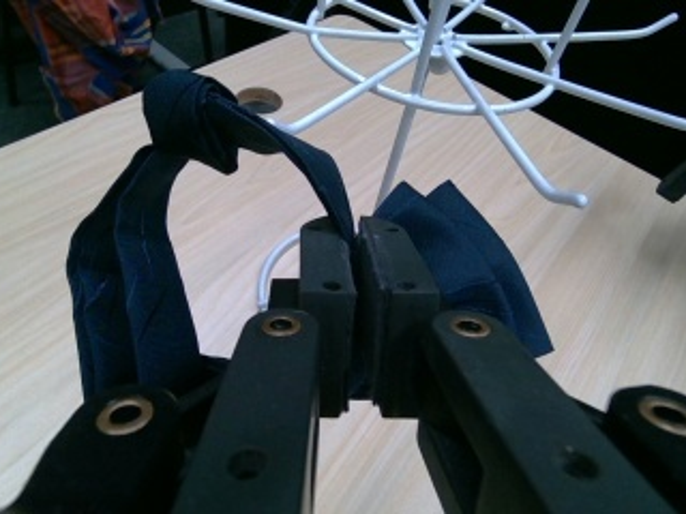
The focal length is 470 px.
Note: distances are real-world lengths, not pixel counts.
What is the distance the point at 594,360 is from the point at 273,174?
0.302 meters

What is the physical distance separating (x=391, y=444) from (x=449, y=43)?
8.89 inches

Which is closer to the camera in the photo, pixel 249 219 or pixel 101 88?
pixel 249 219

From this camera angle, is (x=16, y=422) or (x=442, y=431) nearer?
(x=442, y=431)

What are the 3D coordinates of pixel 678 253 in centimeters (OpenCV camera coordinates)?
(31.8, -0.3, 45.6)

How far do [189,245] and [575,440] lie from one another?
13.19 inches

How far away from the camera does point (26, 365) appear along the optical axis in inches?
10.82

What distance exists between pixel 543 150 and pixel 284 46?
1.080ft

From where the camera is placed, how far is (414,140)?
1.612 feet

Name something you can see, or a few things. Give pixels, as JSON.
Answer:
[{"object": "dark blue cloth strip", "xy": [185, 138]}]

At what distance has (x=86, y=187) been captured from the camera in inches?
14.64

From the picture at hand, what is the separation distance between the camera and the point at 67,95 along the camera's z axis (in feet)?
3.008

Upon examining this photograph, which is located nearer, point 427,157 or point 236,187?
point 236,187

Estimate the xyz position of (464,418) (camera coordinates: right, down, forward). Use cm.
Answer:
(1.7, 2.2, 6.5)

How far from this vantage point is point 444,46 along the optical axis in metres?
0.188

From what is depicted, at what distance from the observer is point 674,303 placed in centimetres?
41.3

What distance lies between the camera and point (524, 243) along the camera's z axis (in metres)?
0.425

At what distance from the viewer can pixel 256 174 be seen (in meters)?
0.417
